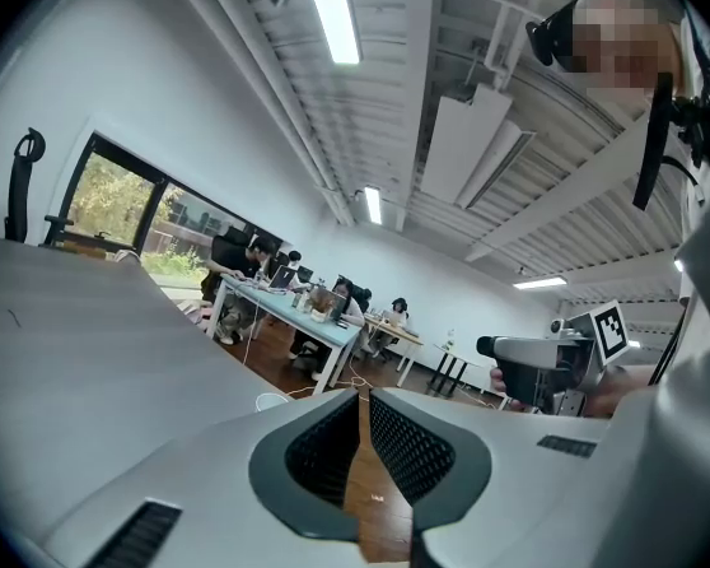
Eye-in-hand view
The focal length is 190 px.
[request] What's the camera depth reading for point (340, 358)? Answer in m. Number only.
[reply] 1.91
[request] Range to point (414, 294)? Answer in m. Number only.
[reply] 4.16
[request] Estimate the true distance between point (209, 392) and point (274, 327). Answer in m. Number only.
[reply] 2.64
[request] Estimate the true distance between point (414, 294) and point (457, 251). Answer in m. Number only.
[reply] 1.47
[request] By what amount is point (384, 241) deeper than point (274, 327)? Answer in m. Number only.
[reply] 1.59
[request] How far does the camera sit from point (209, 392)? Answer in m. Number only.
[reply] 0.36
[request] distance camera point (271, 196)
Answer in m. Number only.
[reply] 2.85
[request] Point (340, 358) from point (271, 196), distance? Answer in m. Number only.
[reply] 2.66
